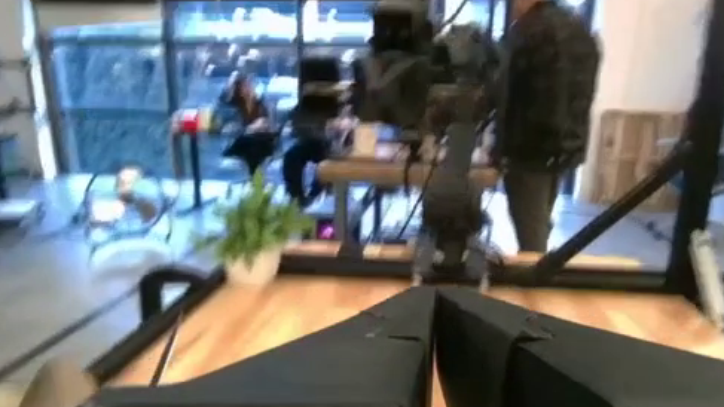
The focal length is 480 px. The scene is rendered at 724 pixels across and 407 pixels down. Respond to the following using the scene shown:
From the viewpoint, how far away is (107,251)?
3.698 m

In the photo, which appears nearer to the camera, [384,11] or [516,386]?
[516,386]

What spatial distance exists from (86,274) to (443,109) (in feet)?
11.245

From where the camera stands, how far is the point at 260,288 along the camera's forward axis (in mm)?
764

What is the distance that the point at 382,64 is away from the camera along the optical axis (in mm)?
428

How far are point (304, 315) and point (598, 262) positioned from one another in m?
0.548

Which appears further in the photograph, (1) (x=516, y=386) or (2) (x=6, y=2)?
(2) (x=6, y=2)

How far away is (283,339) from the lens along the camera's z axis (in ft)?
1.982

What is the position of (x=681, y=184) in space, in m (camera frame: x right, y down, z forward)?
(0.482, -0.028, 0.697)

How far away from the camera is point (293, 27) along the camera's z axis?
4.358 m

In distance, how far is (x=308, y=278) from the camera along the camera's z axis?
2.648 feet

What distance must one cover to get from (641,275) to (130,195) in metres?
3.747

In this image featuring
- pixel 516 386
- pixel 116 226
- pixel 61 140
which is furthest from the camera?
pixel 61 140

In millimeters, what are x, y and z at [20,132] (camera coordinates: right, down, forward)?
(-2878, -591, 4230)

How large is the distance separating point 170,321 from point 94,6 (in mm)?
4964

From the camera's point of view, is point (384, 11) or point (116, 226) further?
point (116, 226)

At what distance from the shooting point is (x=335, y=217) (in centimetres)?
217.7

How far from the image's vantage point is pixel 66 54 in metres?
4.692

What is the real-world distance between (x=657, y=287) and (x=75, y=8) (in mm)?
5367

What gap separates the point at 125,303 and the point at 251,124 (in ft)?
5.702

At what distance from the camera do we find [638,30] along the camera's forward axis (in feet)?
12.199

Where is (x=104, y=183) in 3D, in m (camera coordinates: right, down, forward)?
(-1.993, -0.152, 3.856)

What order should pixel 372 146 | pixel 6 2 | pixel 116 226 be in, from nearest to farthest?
pixel 372 146 < pixel 116 226 < pixel 6 2
